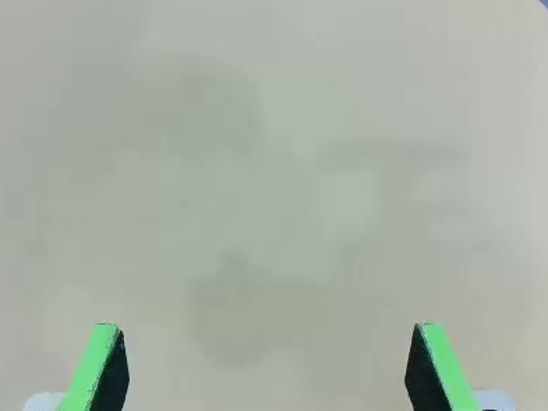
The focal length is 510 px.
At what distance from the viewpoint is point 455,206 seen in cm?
29.4

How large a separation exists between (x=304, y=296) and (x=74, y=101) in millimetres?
162

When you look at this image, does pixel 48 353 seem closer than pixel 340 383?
Yes

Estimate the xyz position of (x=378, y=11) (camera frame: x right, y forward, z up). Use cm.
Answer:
(6.7, 30.0, 12.3)

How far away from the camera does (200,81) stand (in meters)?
0.269

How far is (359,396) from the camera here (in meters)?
0.267

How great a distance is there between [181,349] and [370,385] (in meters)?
0.107

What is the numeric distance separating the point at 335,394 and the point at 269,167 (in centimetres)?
13.0

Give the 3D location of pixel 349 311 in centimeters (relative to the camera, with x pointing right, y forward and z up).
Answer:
(4.2, 27.2, -5.8)

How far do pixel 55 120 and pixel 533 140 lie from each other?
0.303 m

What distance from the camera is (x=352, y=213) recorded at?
0.914 ft

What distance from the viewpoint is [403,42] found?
301 mm

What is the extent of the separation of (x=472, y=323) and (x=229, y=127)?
186 mm

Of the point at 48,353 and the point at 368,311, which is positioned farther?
the point at 368,311

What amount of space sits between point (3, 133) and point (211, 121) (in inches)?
4.49

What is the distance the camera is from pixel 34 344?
0.767 ft

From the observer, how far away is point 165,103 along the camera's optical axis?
26.3 centimetres

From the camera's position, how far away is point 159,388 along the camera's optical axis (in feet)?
0.805

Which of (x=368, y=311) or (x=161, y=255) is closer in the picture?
(x=161, y=255)

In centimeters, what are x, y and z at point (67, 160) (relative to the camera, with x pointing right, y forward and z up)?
(-10.8, 24.9, 2.4)

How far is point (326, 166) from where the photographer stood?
279mm
